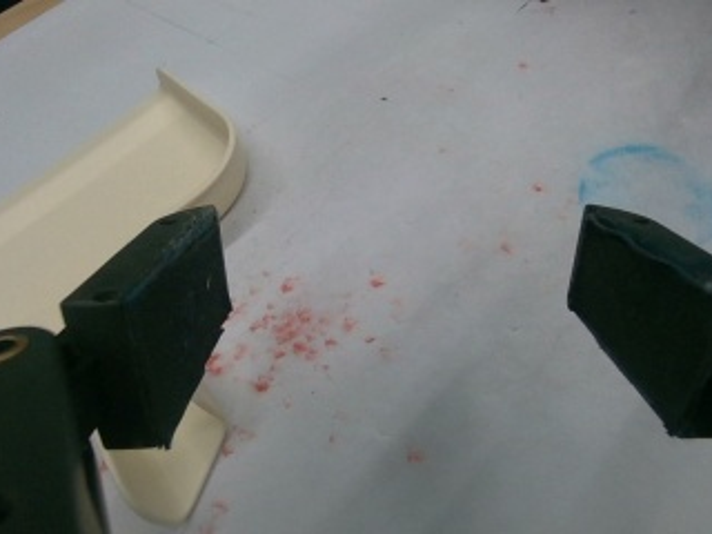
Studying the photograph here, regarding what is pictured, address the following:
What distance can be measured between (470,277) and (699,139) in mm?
101

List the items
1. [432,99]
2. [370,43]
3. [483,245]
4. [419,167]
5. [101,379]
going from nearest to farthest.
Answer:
1. [101,379]
2. [483,245]
3. [419,167]
4. [432,99]
5. [370,43]

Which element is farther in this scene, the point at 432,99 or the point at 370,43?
the point at 370,43

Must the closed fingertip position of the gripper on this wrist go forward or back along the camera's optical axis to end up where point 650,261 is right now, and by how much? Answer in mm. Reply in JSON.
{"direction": "back", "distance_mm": 28}

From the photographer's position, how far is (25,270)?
205 mm

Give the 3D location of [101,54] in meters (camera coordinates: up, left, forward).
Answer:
(0.128, 0.153, 0.295)

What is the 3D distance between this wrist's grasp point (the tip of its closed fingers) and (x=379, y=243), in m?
0.07

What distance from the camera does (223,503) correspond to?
138mm

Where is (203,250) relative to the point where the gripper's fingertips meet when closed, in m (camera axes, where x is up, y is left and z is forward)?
(-0.001, 0.039, -0.009)

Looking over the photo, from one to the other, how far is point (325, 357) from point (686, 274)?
4.22 inches

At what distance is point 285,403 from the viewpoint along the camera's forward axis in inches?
5.93

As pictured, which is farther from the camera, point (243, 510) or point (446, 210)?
point (446, 210)

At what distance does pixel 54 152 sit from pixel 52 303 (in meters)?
0.10

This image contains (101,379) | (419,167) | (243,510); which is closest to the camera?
(101,379)

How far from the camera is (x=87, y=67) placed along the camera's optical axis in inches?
11.38

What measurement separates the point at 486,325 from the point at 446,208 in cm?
5.0

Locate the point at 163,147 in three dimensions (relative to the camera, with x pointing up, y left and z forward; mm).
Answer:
(56, 90, 230)

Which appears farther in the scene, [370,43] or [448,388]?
[370,43]

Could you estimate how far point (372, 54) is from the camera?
0.784 ft

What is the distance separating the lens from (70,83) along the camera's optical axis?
283 mm

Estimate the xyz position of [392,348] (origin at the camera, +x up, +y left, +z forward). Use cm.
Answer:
(-2.6, -1.2, 15.3)

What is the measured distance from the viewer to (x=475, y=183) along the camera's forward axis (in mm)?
182

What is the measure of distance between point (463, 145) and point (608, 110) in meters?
0.06

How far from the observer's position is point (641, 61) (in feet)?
0.65

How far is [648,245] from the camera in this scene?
82 millimetres

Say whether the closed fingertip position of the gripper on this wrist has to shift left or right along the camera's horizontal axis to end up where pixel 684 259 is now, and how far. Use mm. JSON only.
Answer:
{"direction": "right", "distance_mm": 45}

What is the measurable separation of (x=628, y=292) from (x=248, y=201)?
0.501 feet
